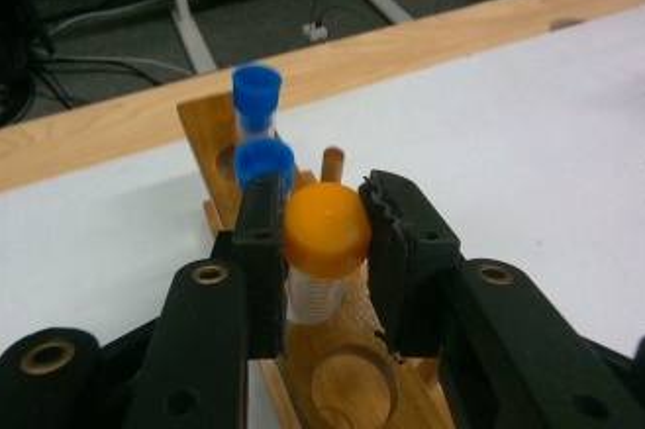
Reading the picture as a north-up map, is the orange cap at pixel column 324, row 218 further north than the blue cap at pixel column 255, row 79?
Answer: No
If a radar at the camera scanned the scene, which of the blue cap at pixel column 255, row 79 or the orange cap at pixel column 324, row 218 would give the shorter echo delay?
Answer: The orange cap
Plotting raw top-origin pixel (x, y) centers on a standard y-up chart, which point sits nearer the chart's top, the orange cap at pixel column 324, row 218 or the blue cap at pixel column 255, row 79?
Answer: The orange cap
